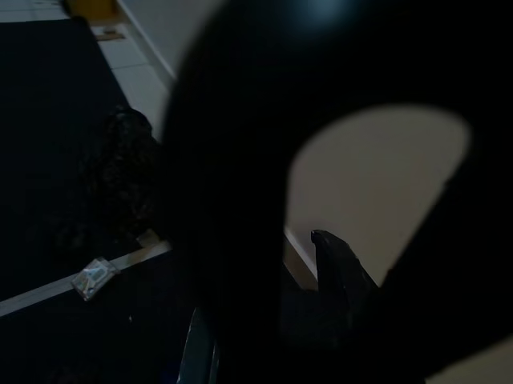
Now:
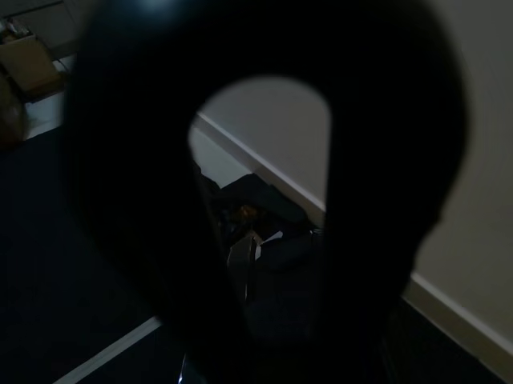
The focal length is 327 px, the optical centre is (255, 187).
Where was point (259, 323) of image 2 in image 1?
on the gripper
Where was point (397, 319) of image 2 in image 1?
on the gripper
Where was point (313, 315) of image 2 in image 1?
on the gripper
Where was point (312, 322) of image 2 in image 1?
on the gripper
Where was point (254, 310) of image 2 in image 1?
on the gripper
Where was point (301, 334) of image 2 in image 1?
on the gripper
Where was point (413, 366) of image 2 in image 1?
on the gripper
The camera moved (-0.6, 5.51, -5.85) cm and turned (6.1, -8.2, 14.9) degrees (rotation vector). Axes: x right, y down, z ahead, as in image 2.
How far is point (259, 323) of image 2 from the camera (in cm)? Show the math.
In image 1: it moves with the camera, so can't triangulate
Estimated depth ≈ 6.5 cm
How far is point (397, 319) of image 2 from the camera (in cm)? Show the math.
In image 1: it moves with the camera, so can't triangulate
Estimated depth ≈ 6.7 cm
